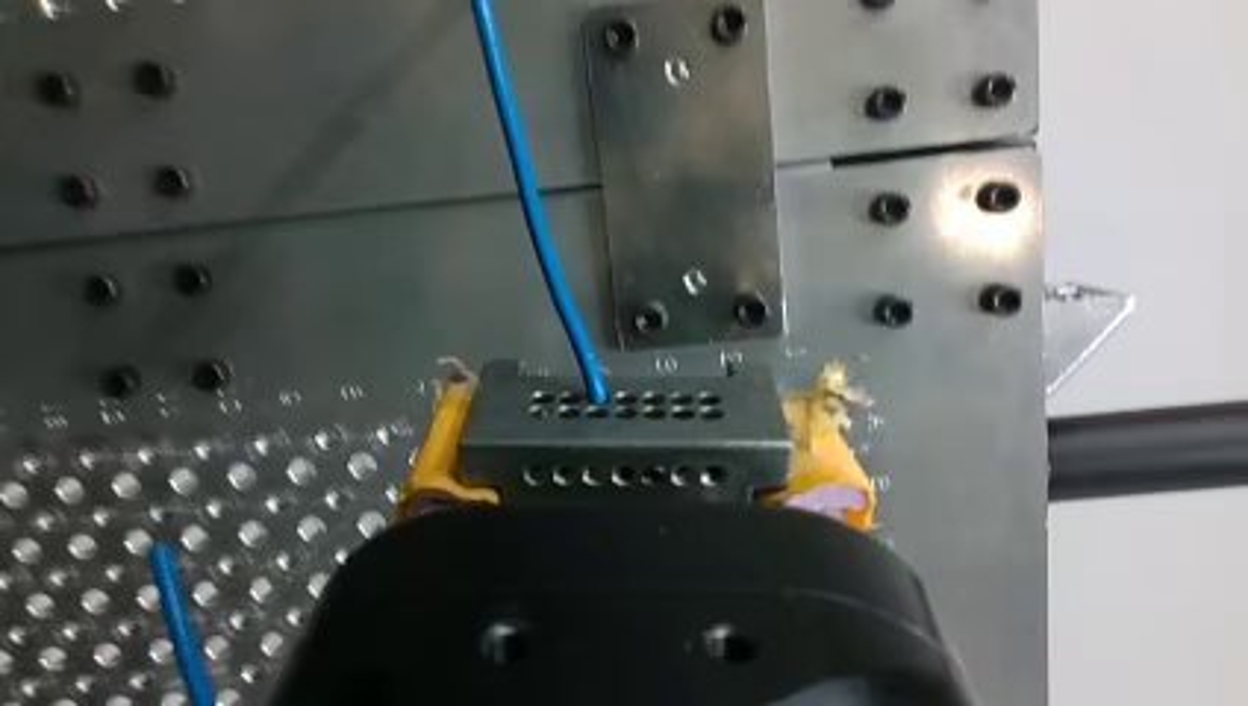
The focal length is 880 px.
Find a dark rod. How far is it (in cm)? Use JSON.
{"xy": [1149, 448], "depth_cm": 29.9}
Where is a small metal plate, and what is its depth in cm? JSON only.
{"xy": [684, 169], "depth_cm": 25.7}
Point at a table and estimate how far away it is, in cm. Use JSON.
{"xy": [295, 295], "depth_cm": 27.6}
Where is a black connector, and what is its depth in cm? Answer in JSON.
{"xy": [613, 433], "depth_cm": 11.5}
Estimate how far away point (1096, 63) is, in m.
0.27
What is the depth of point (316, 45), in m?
0.26
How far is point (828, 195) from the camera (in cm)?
25.9
